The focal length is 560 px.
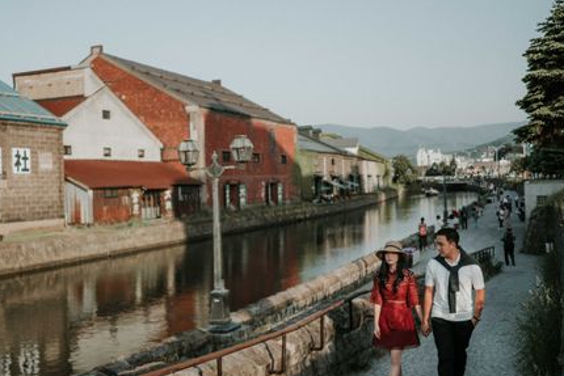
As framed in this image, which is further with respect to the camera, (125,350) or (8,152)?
(8,152)

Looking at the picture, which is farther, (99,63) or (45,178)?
(99,63)

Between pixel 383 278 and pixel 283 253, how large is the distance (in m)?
22.4

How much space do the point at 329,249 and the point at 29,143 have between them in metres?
16.1

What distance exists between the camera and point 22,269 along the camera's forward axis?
71.2ft

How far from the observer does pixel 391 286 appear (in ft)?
21.4

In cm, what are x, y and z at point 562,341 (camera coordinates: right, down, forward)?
(325, 178, 682)

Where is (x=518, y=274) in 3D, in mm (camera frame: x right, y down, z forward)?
(7356, 2685, 18124)

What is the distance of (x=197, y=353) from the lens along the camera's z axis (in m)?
10.5

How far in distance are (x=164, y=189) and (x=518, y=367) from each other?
92.7 feet

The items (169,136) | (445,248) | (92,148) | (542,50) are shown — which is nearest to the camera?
(445,248)

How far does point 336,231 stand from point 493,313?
28.3m

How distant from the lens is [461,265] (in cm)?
614

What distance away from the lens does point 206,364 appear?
6.50 m

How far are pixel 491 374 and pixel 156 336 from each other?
8.47 m

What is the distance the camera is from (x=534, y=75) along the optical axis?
68.0 ft

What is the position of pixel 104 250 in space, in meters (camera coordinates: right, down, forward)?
(-8.34, 2.94, 26.01)

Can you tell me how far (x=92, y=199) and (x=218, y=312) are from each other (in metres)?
20.0

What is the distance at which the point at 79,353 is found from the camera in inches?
485

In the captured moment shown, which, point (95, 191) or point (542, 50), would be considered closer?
point (542, 50)

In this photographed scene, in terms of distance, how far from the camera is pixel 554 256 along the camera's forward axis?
1713cm

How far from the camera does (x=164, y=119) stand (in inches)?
1601

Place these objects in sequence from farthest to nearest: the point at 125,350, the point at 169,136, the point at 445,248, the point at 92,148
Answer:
1. the point at 169,136
2. the point at 92,148
3. the point at 125,350
4. the point at 445,248
